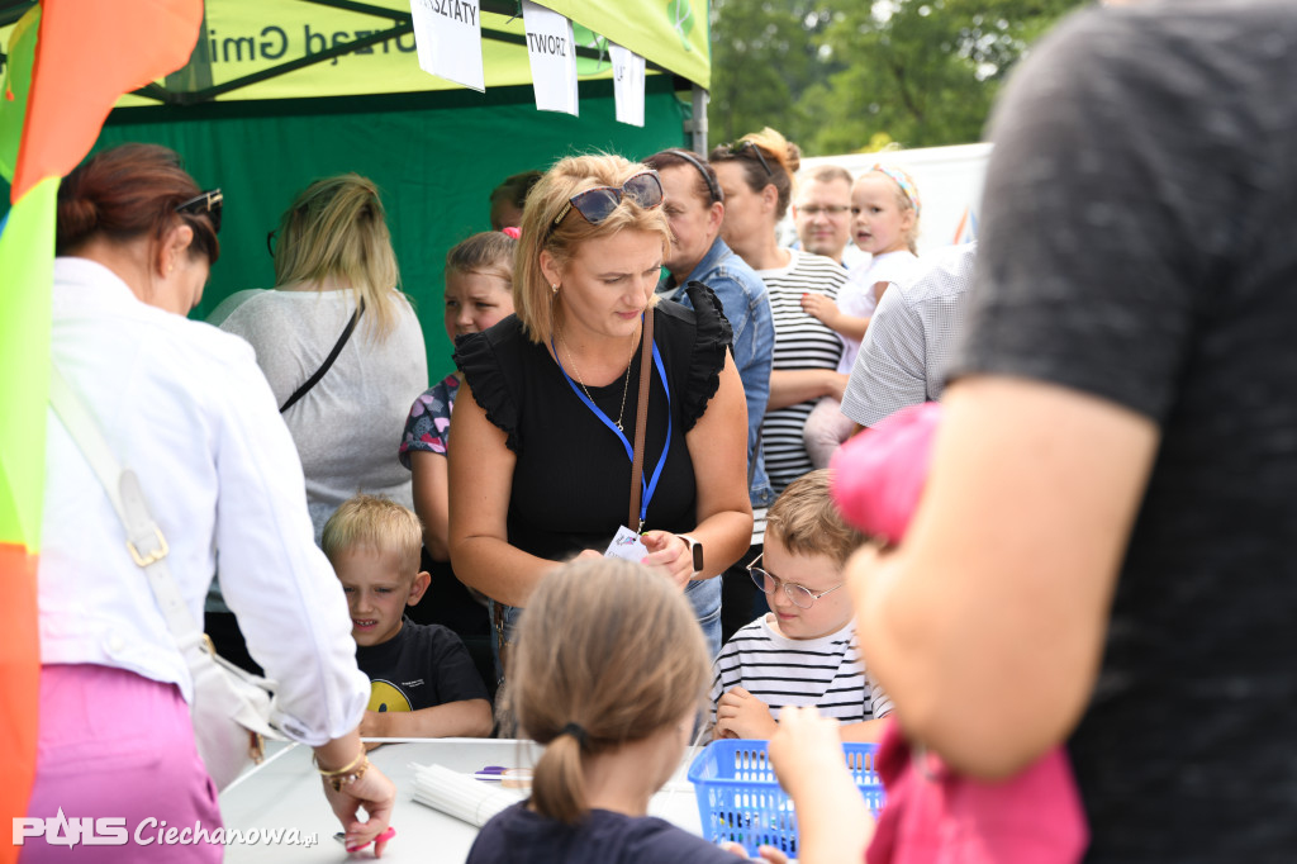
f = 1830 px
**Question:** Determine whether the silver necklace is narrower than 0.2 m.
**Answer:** Yes

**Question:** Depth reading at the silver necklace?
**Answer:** Around 2.55 m

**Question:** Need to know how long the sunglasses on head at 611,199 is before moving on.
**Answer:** Around 0.16 m

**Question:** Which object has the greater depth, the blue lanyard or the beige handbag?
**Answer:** The blue lanyard

